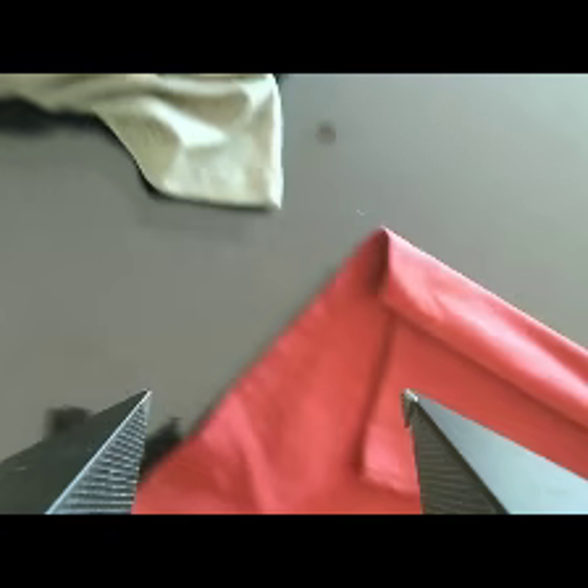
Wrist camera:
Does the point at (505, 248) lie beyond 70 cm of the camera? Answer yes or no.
no
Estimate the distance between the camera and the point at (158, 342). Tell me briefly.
Roughly 36.1 cm from the viewpoint.
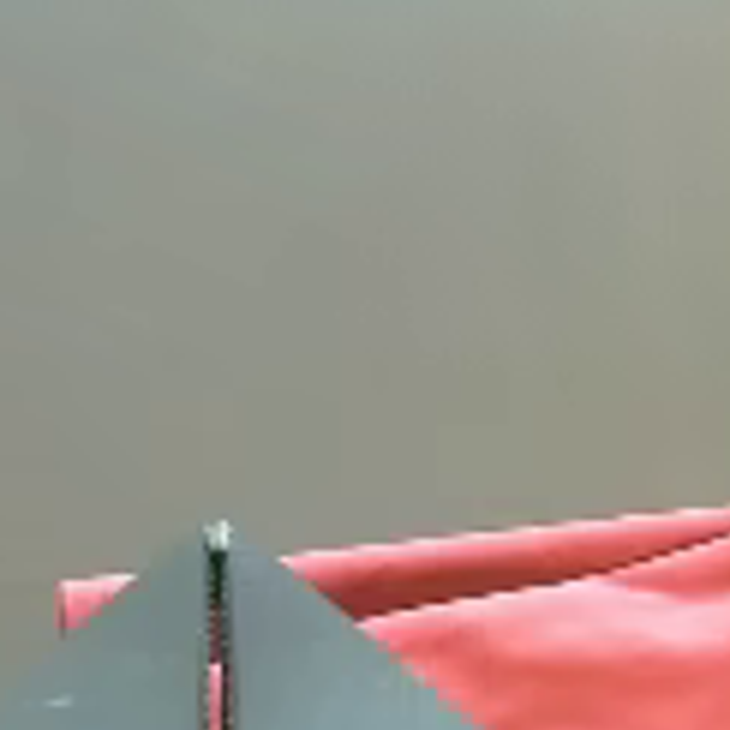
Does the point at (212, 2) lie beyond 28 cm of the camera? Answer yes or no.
yes
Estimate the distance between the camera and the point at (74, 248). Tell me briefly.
Roughly 50.4 cm from the viewpoint.
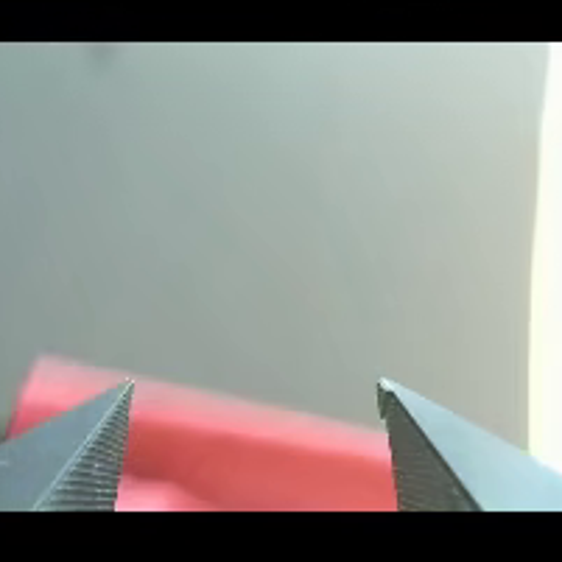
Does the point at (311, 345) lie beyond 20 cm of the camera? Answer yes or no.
yes
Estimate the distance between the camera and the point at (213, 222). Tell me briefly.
Roughly 39.8 cm from the viewpoint.
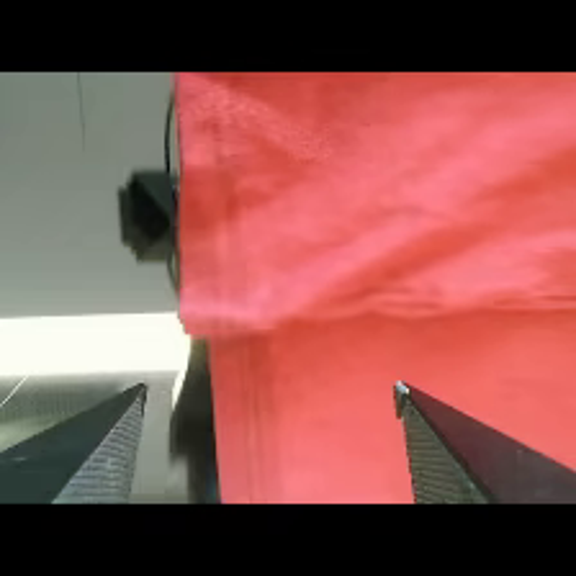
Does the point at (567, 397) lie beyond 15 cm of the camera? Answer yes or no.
yes
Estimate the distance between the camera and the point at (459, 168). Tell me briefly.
Roughly 25.6 cm from the viewpoint.
